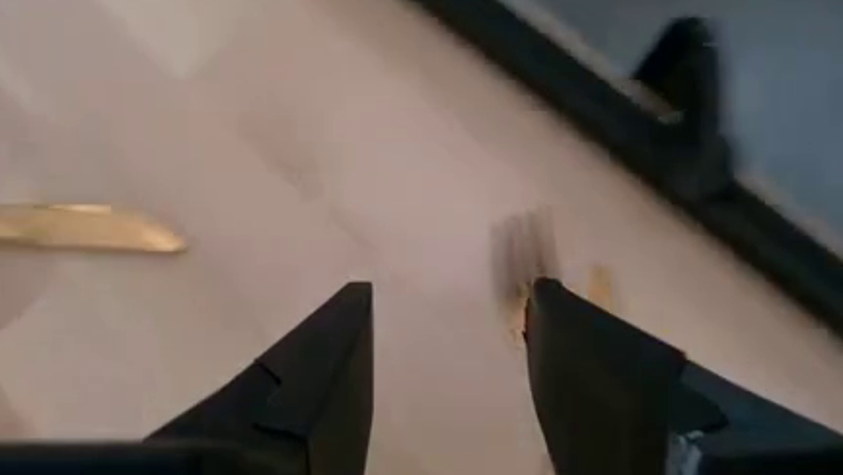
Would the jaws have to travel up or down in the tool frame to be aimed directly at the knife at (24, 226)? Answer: down
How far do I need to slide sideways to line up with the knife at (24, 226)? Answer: left 16.4 centimeters
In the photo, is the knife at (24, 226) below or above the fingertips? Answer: above
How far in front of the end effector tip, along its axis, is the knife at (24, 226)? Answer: 14.9 centimeters
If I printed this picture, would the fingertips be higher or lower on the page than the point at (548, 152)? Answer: lower
